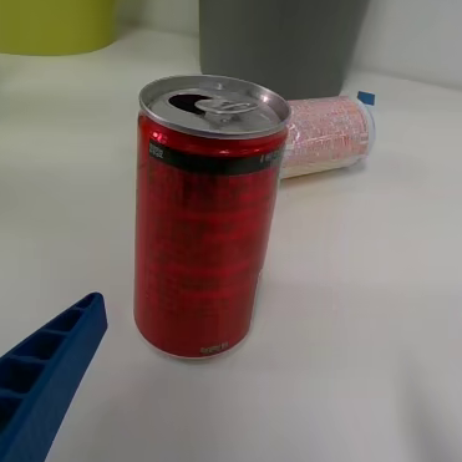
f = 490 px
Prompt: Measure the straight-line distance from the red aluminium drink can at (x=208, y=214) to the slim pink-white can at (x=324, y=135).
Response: 177 millimeters

